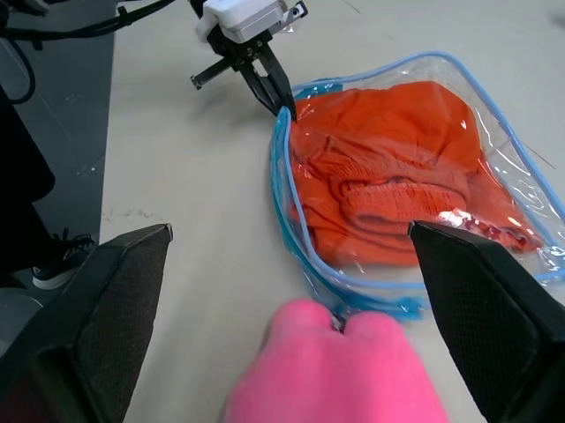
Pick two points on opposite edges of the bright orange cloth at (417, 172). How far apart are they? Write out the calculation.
Actual size ~ 15.7 cm
Edge pixels: (297, 187), (486, 164)
Size in the image = sqrt((486 - 297)**2 + (187 - 164)**2) = 190 px
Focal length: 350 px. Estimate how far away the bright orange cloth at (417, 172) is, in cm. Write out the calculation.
Distance from the camera = focal length * actual size / size in the image = 350 * 15.7 / 190 = 28.9 cm
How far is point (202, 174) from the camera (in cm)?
30.8
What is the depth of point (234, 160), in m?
0.314
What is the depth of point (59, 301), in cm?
6.0
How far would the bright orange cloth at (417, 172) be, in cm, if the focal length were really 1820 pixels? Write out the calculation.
Distance from the camera = focal length * actual size / size in the image = 1820 * 15.7 / 190 = 150.4 cm
